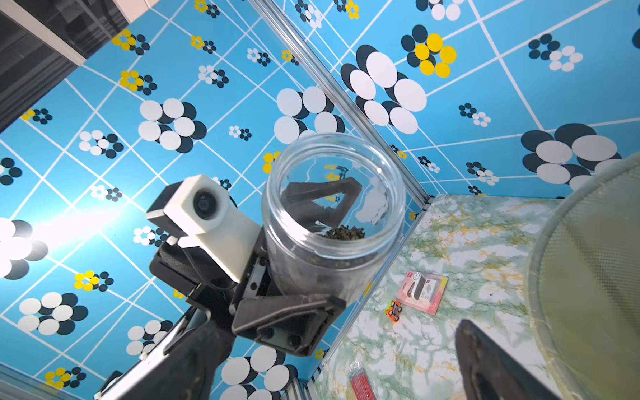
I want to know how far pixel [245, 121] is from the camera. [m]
around 0.719m
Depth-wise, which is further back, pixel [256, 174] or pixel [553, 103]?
pixel [256, 174]
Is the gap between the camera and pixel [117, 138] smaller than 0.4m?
no
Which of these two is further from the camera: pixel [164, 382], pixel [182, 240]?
pixel [182, 240]
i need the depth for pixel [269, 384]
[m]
around 0.721m
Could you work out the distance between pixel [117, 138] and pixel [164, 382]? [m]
around 0.750m
